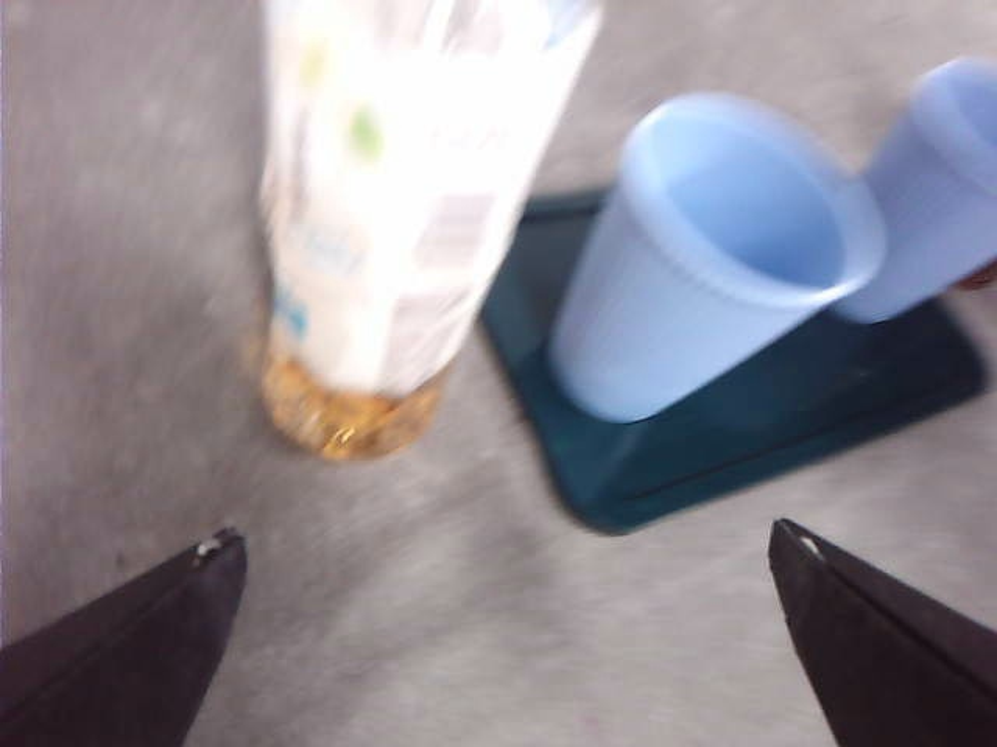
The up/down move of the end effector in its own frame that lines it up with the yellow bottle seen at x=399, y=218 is 2 inches up.
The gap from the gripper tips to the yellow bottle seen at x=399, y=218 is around 3 inches.
